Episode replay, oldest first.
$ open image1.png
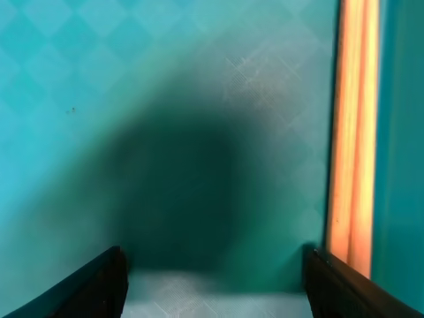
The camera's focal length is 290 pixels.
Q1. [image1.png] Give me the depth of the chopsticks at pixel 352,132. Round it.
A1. approx. 9 centimetres

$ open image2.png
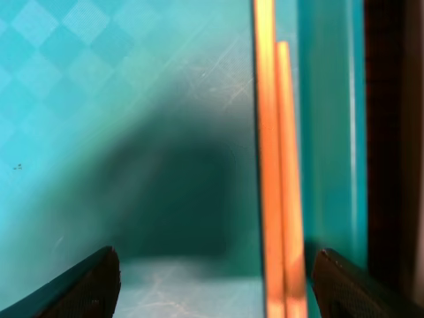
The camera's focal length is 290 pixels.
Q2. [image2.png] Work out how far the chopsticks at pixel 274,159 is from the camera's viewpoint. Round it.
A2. approx. 10 centimetres

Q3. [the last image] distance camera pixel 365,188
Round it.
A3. approx. 9 centimetres

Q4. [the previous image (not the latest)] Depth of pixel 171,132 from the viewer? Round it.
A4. approx. 10 centimetres

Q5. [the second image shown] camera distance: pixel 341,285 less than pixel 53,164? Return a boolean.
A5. true

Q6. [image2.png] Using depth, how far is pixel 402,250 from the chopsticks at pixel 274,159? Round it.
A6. approx. 6 centimetres

